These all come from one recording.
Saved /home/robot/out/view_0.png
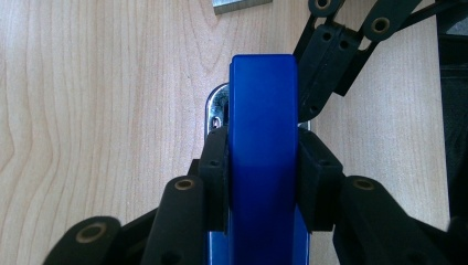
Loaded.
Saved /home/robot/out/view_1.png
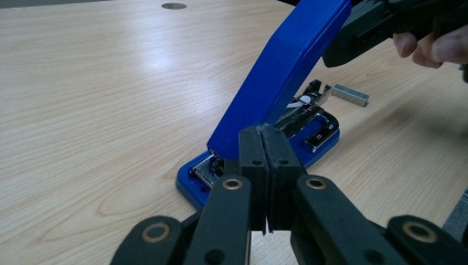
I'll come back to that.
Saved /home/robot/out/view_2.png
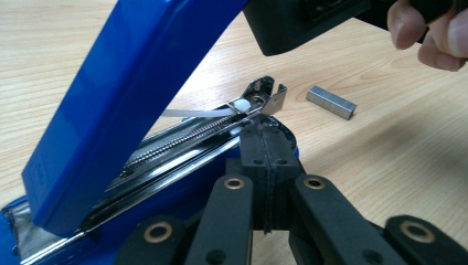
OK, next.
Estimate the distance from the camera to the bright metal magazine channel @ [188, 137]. 9.0 cm
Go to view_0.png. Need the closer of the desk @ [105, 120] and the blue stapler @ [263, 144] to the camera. The blue stapler
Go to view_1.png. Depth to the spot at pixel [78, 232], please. 12.9 cm
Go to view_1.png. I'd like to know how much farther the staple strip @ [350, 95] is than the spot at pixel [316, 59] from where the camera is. 11.4 cm
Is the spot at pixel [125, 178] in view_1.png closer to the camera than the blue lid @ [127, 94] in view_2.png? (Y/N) N
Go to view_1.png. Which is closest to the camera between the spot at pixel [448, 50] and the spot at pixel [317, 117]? The spot at pixel [448, 50]
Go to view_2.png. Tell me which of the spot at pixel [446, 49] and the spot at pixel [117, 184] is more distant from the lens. The spot at pixel [446, 49]
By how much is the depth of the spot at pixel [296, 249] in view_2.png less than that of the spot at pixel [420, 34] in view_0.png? 7.0 cm
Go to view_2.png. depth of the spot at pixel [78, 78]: 6.8 cm
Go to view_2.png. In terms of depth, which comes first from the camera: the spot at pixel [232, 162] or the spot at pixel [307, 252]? The spot at pixel [307, 252]
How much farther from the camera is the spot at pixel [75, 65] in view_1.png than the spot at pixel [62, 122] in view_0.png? 12.4 cm
